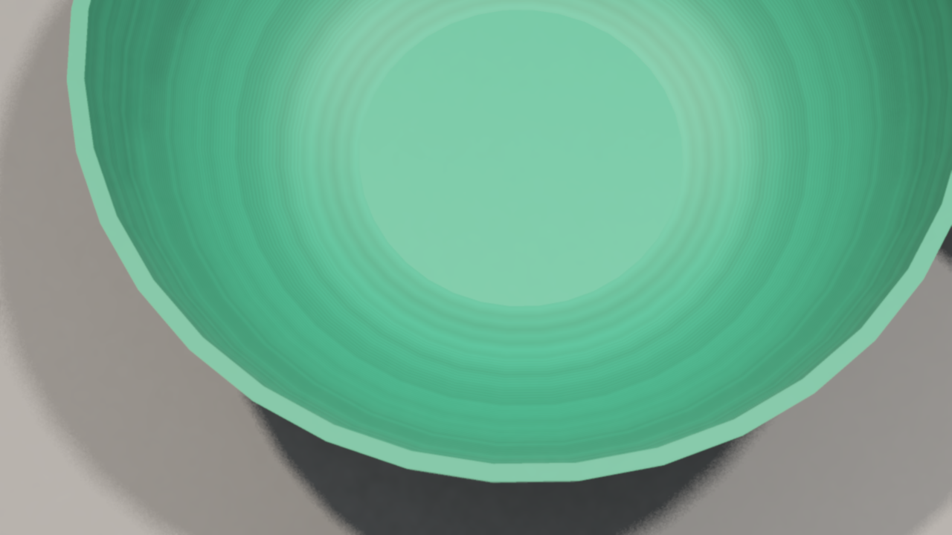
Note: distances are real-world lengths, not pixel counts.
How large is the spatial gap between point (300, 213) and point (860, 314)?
0.367ft

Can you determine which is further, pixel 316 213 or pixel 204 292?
pixel 316 213

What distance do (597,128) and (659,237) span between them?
0.03m

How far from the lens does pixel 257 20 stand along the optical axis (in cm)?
39.6

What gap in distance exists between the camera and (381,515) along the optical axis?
378 mm

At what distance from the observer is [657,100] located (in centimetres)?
40.3

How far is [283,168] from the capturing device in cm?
39.4

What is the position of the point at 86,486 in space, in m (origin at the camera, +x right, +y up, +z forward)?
(-0.073, -0.041, 0.381)

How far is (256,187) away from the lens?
15.29 inches

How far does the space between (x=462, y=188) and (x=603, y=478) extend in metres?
0.06

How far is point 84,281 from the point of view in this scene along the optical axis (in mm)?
395

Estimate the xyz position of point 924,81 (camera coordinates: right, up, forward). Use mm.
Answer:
(81, 34, 365)

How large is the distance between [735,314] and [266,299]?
8.7 centimetres

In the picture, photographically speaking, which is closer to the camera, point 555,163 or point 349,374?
point 349,374

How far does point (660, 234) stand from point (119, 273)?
0.346 ft

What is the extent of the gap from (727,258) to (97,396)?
123mm

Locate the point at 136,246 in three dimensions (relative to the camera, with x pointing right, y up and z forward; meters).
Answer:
(-0.057, 0.004, 0.341)

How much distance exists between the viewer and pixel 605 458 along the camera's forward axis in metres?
0.33

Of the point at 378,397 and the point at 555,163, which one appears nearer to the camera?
the point at 378,397

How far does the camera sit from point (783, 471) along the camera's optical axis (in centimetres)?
38.1

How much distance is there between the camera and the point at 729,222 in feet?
1.29
